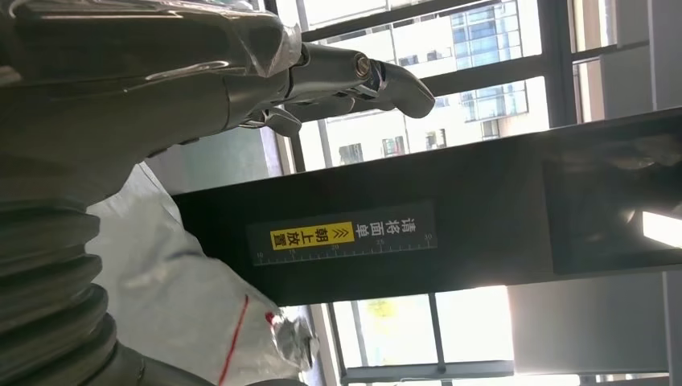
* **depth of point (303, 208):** 15.0 in
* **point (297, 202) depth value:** 15.0 in
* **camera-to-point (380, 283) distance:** 14.8 in
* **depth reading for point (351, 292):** 15.2 in
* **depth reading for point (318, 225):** 15.0 in
